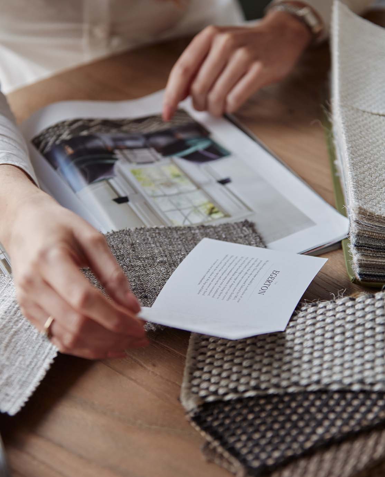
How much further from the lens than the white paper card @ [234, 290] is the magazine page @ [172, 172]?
112 mm
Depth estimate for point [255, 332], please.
423 mm
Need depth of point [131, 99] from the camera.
666 mm
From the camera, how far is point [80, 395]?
424 mm
